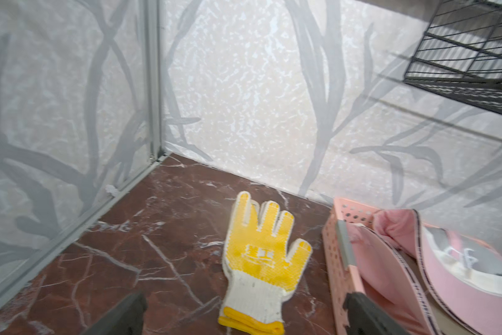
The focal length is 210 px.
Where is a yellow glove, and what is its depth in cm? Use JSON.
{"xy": [264, 255], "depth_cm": 33.2}
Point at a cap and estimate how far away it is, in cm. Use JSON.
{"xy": [469, 297], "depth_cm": 26.6}
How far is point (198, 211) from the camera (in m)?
0.393
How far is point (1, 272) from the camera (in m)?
0.272
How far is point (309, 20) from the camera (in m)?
0.357
